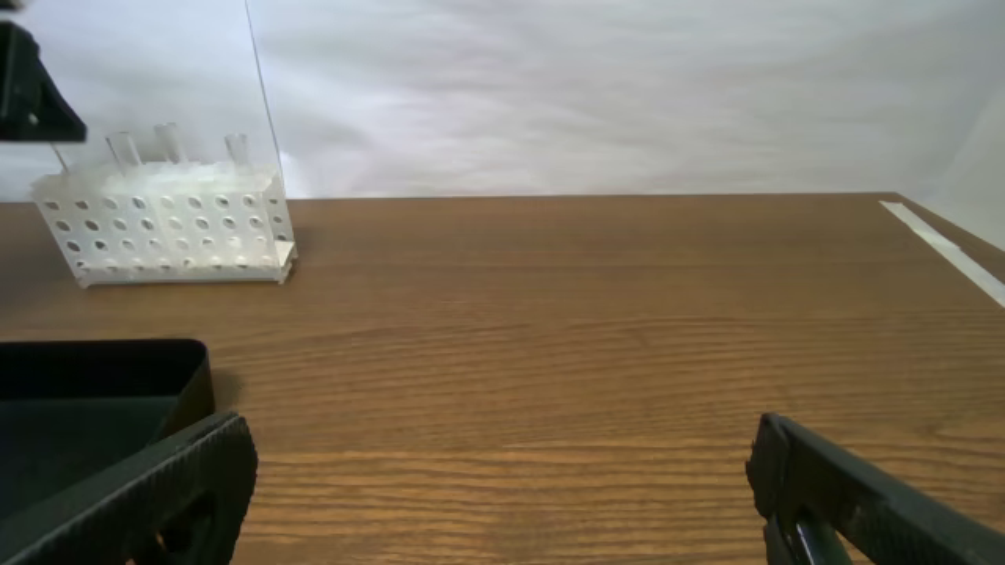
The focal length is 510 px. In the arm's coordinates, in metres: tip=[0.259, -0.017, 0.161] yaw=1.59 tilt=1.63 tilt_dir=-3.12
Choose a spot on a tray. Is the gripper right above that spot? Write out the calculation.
Tray: pixel (95, 399)
Spot straight below the gripper: below the picture
Gap right in the picture: about -0.272 m
Gap up in the picture: about 0.157 m
Picture right, in the arm's axes = (cos(yaw), sin(yaw)) = (cos(1.59), sin(1.59)) = (-0.019, 1.000)
Picture up, in the arm's axes = (-sin(yaw), cos(yaw)) = (-1.000, -0.019)
Move = gap right * picture right + gap up * picture up = -0.272 * (-0.019, 1.000) + 0.157 * (-1.000, -0.019) = (-0.152, -0.275) m
New position = tip + move = (0.259, -0.017) + (-0.152, -0.275) = (0.107, -0.292) m
Length of the move = sqrt((-0.152)^2 + (-0.275)^2) = 0.314 m
Lined up (within 0.02 m)? 0.314 >= 0.02, so no
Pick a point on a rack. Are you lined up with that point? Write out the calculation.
Rack: pixel (165, 228)
Spot straight below the gripper: below the picture
Gap right in the picture: about -0.299 m
Gap up in the picture: about 0.301 m
Picture right, in the arm's axes = (cos(yaw), sin(yaw)) = (cos(1.59), sin(1.59)) = (-0.019, 1.000)
Picture up, in the arm's axes = (-sin(yaw), cos(yaw)) = (-1.000, -0.019)
Move = gap right * picture right + gap up * picture up = -0.299 * (-0.019, 1.000) + 0.301 * (-1.000, -0.019) = (-0.295, -0.305) m
New position = tip + move = (0.259, -0.017) + (-0.295, -0.305) = (-0.036, -0.322) m
Length of the move = sqrt((-0.295)^2 + (-0.305)^2) = 0.424 m
Lined up (within 0.02 m)? 0.424 >= 0.02, so no
